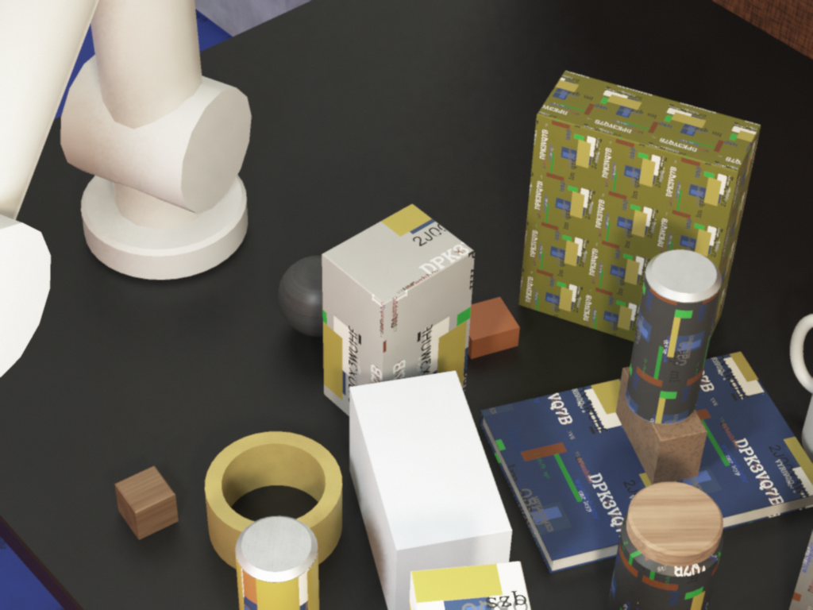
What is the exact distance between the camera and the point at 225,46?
67.85 inches

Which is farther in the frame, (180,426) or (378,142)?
(378,142)

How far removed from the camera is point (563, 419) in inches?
53.21

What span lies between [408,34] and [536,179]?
1.407ft

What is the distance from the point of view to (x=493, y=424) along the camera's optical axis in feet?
4.417

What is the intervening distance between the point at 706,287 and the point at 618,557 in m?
0.195

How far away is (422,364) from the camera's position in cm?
132.4

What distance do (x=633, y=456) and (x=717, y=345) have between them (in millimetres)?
162

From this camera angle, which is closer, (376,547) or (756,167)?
(376,547)

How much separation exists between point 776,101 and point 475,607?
33.33 inches

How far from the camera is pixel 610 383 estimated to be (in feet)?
4.530

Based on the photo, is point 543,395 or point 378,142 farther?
point 378,142

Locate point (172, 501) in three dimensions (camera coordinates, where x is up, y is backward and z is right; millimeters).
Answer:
(-145, -1271, -172)

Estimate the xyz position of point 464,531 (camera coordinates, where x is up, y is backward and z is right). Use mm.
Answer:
(-154, -1169, 39)

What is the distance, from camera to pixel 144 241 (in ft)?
4.792

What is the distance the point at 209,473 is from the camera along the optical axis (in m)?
1.262

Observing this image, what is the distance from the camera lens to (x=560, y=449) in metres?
1.329
